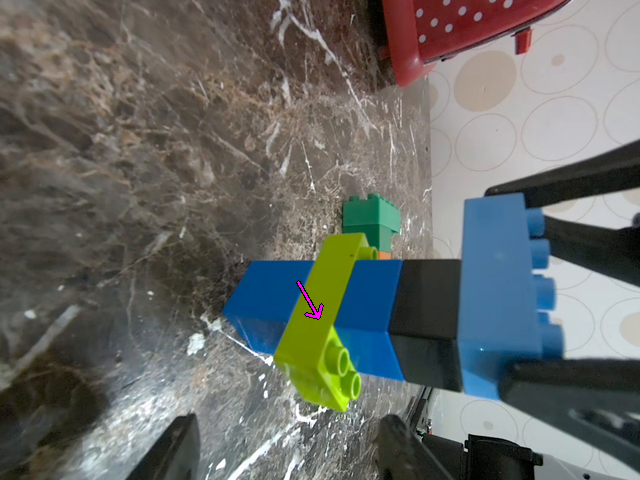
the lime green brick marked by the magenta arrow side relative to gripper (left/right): right
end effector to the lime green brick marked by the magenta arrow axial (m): 0.031
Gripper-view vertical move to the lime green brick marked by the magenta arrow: up
